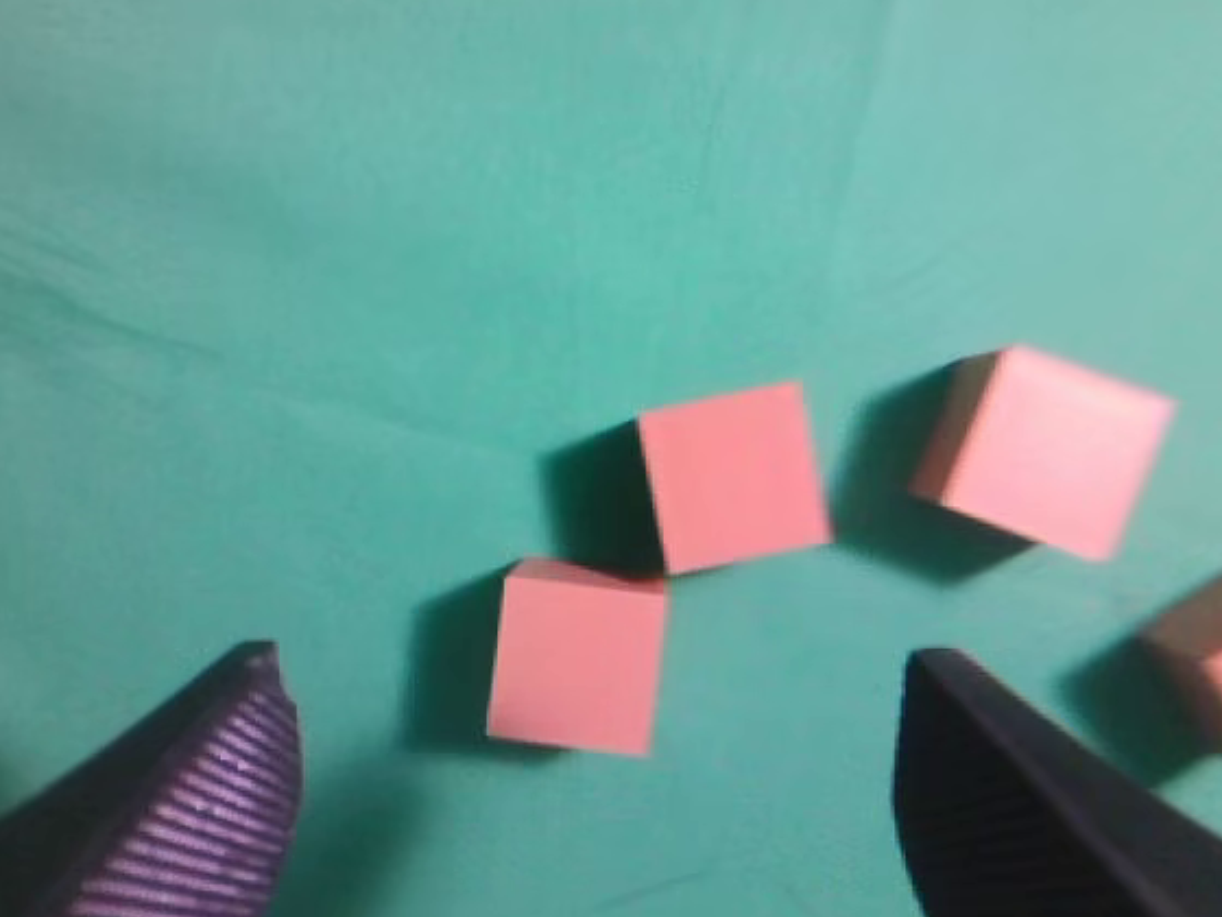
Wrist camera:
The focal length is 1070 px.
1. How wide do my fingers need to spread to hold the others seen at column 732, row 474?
3.2 centimetres
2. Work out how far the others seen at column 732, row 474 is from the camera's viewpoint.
19.9 centimetres
